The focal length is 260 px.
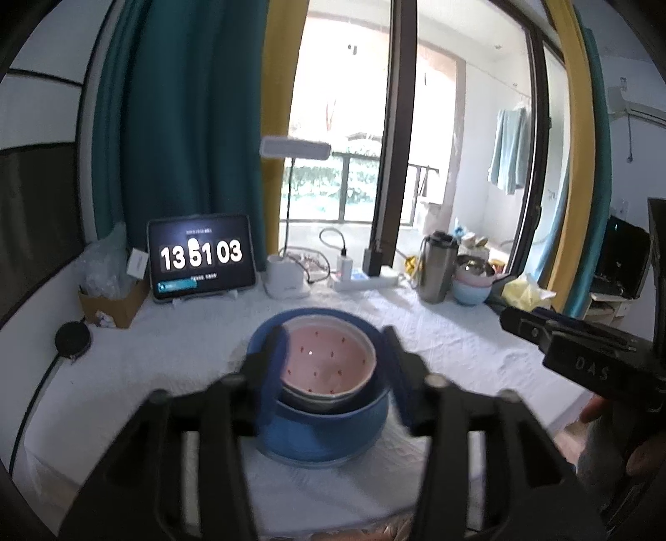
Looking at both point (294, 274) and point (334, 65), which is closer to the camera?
point (294, 274)

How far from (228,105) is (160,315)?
1.483ft

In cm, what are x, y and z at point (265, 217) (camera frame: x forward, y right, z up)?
(57.9, -15.5, 11.9)

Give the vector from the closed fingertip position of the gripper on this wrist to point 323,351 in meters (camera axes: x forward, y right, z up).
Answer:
(0.165, -0.009, -0.065)

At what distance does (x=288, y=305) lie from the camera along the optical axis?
0.530 meters

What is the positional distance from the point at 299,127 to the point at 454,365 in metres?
1.997

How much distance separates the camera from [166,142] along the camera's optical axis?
0.418m

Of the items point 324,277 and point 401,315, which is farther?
point 324,277

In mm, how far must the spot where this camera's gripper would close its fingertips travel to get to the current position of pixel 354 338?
177

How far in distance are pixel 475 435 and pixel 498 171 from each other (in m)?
2.073

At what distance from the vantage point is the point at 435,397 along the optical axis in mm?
76

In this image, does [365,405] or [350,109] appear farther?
[350,109]

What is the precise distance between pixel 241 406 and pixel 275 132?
1.776 feet

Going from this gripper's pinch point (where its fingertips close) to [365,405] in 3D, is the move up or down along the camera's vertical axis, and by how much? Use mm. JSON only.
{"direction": "down", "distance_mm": 102}

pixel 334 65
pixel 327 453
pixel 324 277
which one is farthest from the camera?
pixel 334 65

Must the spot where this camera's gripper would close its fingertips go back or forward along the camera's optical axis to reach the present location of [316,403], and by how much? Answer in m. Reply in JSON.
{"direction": "forward", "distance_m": 0.088}

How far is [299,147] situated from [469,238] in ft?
1.693

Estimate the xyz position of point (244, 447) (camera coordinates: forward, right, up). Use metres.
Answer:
(0.227, -0.099, -0.205)

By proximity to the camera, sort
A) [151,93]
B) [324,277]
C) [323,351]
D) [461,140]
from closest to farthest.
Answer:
[323,351] → [151,93] → [324,277] → [461,140]

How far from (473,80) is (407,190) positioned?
1.471 meters

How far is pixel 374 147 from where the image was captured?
2019mm

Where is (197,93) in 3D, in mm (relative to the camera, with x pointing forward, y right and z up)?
(401, -292, 381)

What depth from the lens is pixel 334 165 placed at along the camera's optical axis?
6.739ft

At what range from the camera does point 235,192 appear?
0.529m

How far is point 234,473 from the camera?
0.047 m

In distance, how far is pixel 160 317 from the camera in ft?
1.353

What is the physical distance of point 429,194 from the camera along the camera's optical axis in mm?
2383
